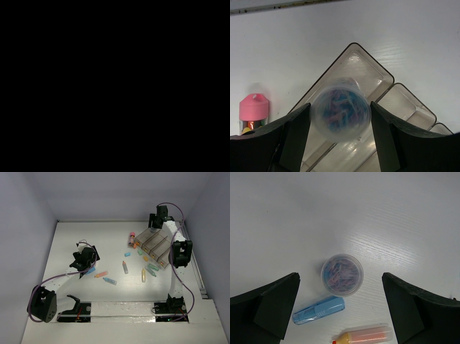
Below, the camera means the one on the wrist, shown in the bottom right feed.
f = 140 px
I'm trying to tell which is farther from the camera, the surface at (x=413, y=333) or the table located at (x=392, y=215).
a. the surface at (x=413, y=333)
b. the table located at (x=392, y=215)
b
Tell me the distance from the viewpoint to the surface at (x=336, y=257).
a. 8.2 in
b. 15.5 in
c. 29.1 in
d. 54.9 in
a
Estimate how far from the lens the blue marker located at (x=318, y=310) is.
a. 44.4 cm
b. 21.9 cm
b
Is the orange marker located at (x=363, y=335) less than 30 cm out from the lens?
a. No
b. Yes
b
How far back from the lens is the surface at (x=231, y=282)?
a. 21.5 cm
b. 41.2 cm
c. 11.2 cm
a
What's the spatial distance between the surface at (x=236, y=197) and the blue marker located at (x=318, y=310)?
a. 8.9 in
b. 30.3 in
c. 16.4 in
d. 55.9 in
a
